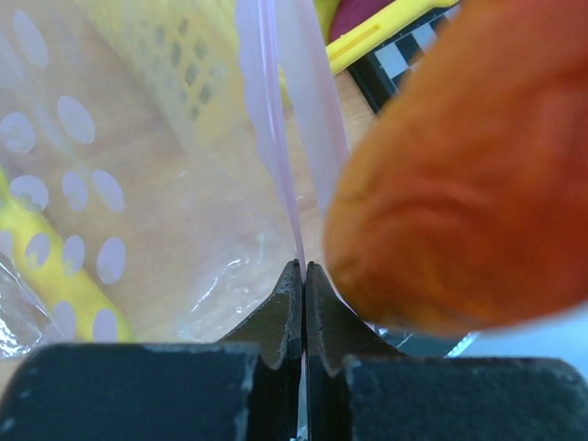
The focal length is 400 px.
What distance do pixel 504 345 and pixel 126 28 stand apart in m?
0.590

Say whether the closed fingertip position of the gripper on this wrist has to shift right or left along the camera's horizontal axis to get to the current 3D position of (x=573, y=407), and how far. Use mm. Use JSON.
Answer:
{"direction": "right", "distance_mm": 18}

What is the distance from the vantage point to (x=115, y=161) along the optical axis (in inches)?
14.44

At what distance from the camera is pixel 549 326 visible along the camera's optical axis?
0.574m

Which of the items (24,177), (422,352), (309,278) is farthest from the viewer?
(422,352)

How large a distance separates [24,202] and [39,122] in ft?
0.230

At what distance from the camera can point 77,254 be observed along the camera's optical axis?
345 mm

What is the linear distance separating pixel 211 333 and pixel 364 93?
33.1 centimetres

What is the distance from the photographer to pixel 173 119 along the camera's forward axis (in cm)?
39.0

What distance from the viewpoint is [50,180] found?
13.53 inches

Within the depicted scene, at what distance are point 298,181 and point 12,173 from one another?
0.260m

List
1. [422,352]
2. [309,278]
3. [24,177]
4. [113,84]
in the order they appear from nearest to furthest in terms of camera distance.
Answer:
[309,278], [24,177], [113,84], [422,352]

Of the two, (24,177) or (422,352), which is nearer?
(24,177)

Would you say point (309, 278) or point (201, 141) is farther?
point (201, 141)

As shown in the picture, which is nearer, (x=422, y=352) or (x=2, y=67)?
(x=2, y=67)

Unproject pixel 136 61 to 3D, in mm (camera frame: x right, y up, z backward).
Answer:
(-149, 151, -380)

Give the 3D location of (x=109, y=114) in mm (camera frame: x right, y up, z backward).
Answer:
(-169, 98, -370)

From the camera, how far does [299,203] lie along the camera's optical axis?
1.432 feet

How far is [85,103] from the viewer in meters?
0.363

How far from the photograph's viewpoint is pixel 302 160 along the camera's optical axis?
17.53 inches

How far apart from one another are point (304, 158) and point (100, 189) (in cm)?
20.8

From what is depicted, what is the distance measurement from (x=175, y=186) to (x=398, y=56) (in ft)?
0.990

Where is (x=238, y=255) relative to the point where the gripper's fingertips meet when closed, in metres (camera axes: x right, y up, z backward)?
(-0.060, -0.017, -0.252)

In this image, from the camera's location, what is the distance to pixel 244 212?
1.344 ft

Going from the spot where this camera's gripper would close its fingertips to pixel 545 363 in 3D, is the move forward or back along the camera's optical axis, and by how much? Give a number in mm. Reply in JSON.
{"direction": "back", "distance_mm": 116}

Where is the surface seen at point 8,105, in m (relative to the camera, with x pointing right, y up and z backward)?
(-0.239, 0.097, -0.339)

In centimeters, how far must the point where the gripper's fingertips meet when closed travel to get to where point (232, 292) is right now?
25.9
